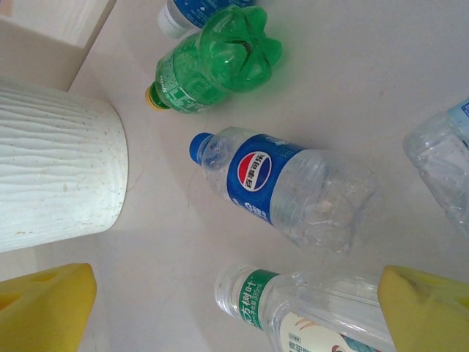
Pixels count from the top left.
The lateral offset of the Pepsi bottle at pixel (282, 187) from the gripper fingertips is 2.6 centimetres right.
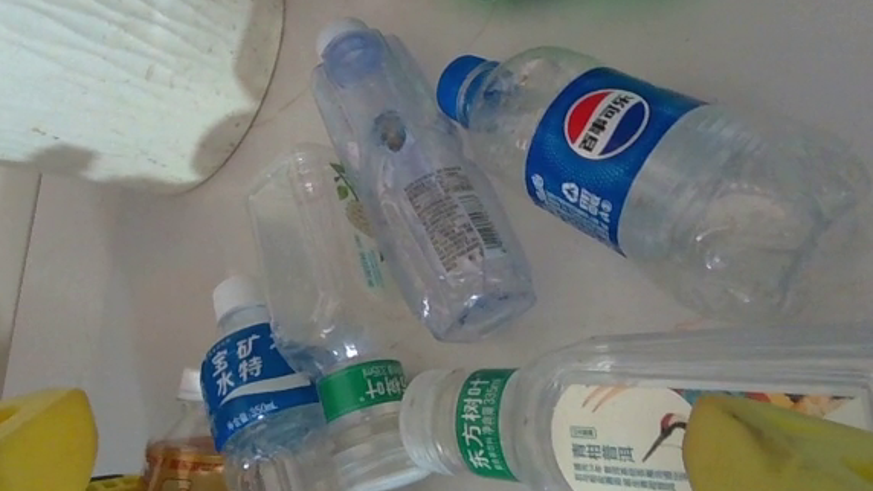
The lateral offset of the bin at pixel (80, 9) from the gripper fingertips is 16.7 centimetres left.
